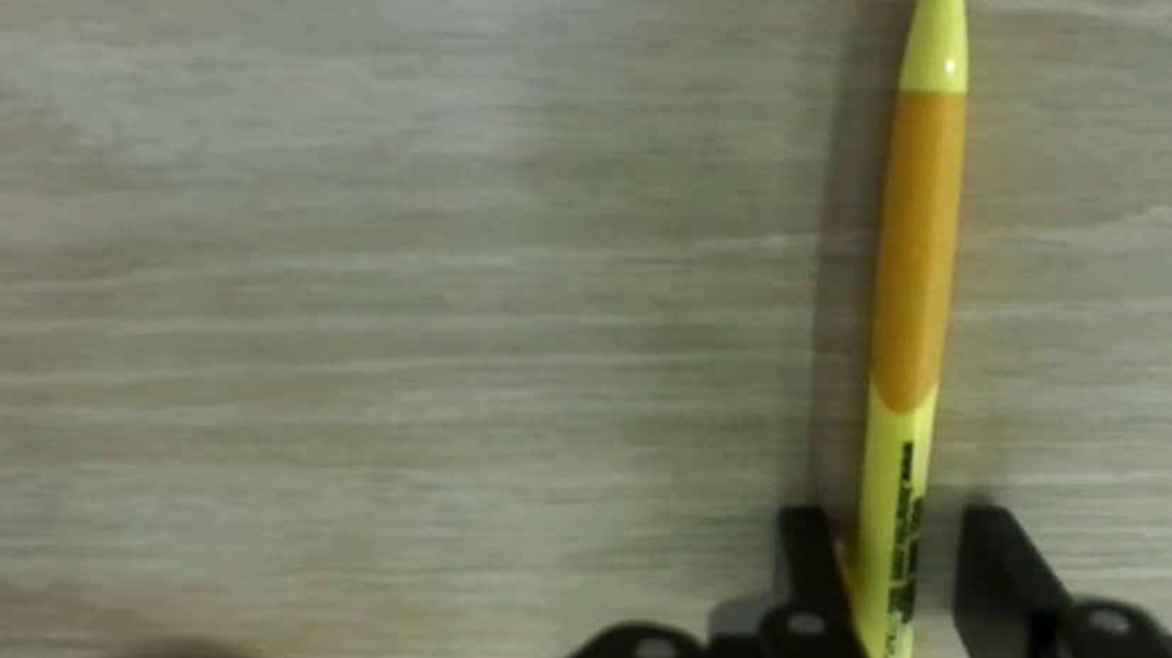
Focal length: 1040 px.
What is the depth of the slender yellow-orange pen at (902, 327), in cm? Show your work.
Real span: about 1.1 cm
Opposite edges: (871, 324), (945, 331)
Span in the image = sqrt((945 - 871)^2 + (331 - 324)^2) = 74 px
Depth = focal length * real span / span in the image = 1040 * 1.1 / 74 = 15.5 cm
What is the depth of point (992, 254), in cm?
15.3
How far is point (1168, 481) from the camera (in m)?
0.166
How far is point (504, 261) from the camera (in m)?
0.153
